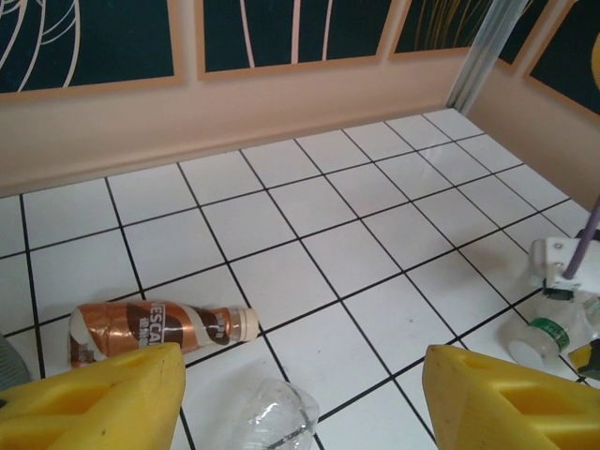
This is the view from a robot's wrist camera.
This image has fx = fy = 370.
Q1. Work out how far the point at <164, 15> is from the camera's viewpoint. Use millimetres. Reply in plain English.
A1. The distance between the lens and the point at <164, 15> is 442 mm.

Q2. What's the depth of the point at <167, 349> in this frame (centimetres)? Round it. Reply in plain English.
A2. From where the picture was taken, the point at <167, 349> is about 9 cm away.

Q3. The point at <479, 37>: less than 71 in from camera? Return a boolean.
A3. True

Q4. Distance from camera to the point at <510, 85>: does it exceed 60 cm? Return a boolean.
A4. True

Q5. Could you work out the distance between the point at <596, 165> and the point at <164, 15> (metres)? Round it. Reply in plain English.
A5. In the real scene, the point at <596, 165> and the point at <164, 15> are separated by 0.74 m, point to point.

